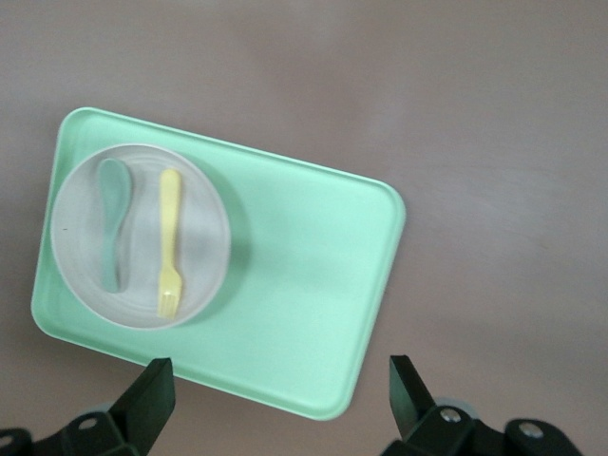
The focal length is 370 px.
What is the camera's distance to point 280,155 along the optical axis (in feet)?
1.25

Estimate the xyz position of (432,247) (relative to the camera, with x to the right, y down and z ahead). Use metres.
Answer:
(0.129, 0.018, 0.375)

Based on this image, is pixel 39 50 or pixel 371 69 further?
pixel 39 50

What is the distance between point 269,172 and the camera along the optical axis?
38.2 centimetres

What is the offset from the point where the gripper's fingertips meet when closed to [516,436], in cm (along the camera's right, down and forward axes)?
(6.5, -0.6, -7.0)

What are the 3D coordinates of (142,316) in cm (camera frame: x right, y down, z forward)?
(-18.5, 9.8, 41.2)

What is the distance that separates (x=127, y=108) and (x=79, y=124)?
58 millimetres

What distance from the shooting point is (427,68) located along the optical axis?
0.36m

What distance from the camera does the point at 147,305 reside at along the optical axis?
414mm

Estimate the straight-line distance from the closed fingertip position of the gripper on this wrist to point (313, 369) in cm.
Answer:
25.4

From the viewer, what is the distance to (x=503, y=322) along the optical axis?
1.228 ft

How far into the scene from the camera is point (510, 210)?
36.2 cm

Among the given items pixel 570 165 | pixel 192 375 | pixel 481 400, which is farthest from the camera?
pixel 192 375

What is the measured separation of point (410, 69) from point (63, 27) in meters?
0.37

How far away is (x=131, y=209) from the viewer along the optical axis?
399 mm

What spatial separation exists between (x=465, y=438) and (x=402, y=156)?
0.31 meters

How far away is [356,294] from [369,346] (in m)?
0.06

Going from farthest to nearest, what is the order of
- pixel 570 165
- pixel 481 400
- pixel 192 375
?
1. pixel 192 375
2. pixel 481 400
3. pixel 570 165

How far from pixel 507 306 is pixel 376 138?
0.22 m

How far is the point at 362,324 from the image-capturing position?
0.39m

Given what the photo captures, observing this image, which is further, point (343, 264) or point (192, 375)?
point (192, 375)

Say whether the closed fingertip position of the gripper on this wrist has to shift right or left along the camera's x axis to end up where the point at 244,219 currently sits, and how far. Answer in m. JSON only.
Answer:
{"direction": "left", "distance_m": 0.055}

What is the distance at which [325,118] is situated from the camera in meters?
0.37

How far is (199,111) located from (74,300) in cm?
26.2

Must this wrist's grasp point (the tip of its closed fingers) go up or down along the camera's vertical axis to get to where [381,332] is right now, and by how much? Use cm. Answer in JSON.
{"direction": "down", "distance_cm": 4.9}

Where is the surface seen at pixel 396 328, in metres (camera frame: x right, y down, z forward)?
(0.095, 0.104, 0.388)

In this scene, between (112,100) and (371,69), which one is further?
(112,100)
